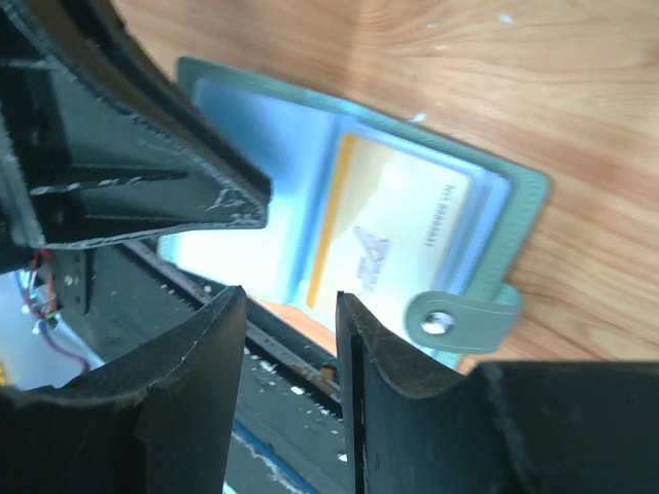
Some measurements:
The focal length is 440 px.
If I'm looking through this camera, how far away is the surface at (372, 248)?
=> 183 millimeters
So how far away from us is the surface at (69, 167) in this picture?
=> 146 millimeters
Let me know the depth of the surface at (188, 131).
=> 150 millimeters
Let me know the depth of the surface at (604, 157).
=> 140 millimeters
